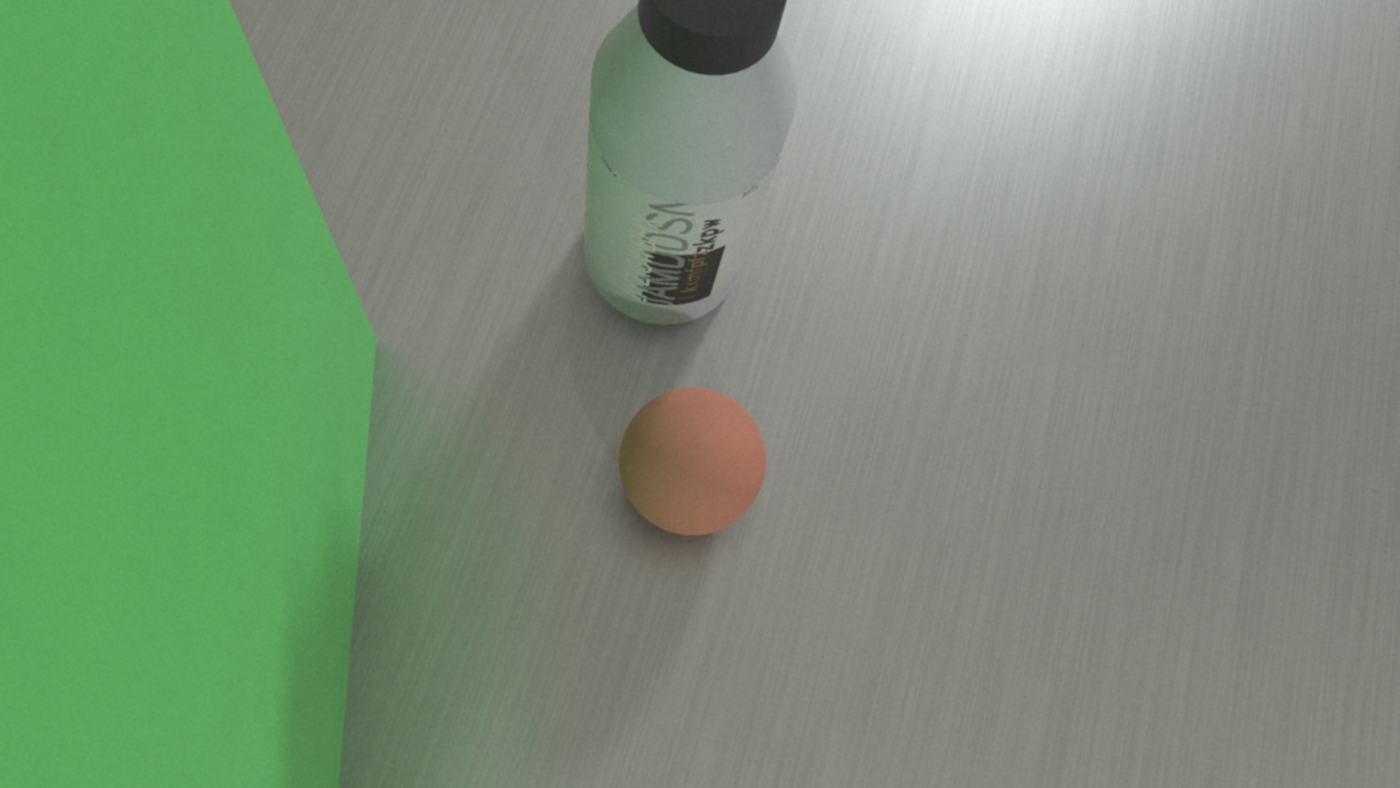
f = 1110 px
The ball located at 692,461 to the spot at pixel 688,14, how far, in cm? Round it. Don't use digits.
Eleven centimetres.
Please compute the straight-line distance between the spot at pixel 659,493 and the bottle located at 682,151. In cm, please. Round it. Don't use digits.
Nine centimetres.
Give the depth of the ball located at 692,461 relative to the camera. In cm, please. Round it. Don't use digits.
Twenty-eight centimetres.
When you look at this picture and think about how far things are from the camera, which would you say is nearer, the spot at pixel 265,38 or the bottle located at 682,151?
The bottle located at 682,151.
